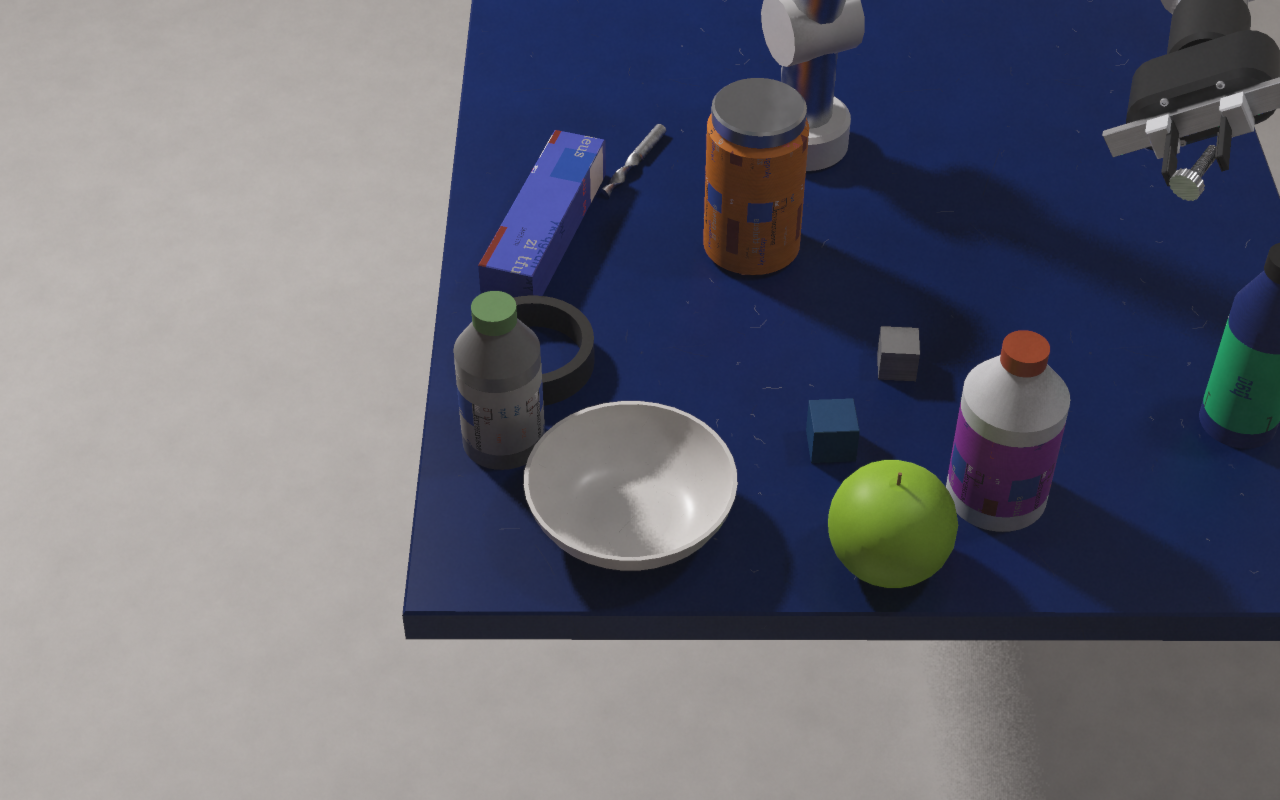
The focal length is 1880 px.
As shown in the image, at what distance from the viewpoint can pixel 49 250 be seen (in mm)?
2852

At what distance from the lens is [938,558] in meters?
1.207

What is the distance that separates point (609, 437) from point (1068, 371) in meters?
0.348

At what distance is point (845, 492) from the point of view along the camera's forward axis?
3.998 feet

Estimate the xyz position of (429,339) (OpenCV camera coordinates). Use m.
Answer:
(-0.304, -0.087, 2.717)

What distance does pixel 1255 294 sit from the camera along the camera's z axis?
4.125 feet

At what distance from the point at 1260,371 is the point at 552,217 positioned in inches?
20.96

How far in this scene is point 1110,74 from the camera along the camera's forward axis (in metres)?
1.641

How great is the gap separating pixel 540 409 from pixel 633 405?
0.212 feet

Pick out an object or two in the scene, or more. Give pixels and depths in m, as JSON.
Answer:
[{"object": "block", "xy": [898, 353], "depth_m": 1.361}, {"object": "bottle", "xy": [1008, 436], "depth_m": 1.214}]

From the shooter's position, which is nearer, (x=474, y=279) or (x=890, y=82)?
(x=474, y=279)

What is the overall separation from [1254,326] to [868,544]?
0.307m

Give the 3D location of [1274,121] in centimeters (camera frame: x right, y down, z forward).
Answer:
(103.5, -45.4, 307.2)

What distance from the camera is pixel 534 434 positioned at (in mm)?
1310

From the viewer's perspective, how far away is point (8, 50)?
3.210 metres

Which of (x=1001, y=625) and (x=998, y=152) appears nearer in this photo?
(x=1001, y=625)

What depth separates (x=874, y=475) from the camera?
1214 millimetres

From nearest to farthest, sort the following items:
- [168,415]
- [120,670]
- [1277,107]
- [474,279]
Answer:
[1277,107] < [474,279] < [120,670] < [168,415]
